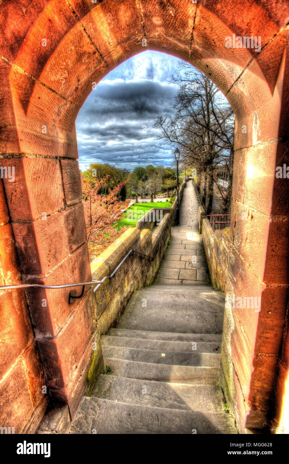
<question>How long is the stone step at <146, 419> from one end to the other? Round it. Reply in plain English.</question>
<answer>I'd put the stone step at <146, 419> at 1.3 m.</answer>
